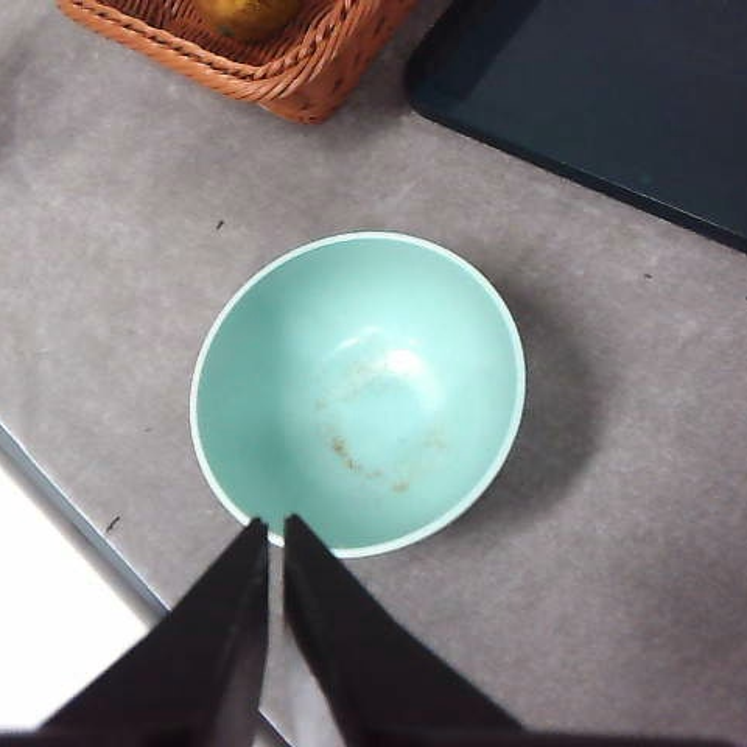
> Does the width of the bowl @ [358, 388] exceed 8 cm?
A. No B. Yes
B
> To get to the bowl @ [358, 388], what vertical direction in the photo does the basket @ [299, 73] need to move in?
A. down B. up
A
